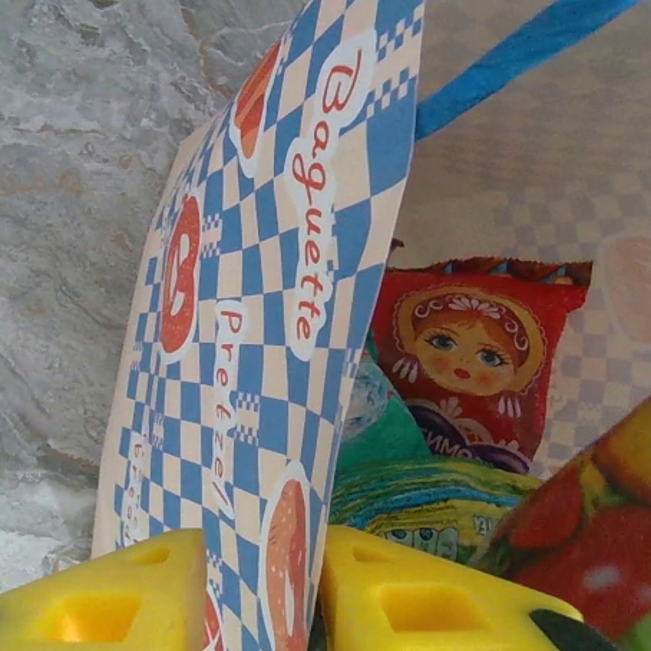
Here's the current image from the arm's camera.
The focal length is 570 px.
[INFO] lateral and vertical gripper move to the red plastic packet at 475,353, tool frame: 9.7 centimetres right and 3.9 centimetres down
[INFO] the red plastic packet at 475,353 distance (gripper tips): 18.7 centimetres
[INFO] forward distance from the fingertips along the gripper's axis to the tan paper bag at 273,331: 2.6 centimetres
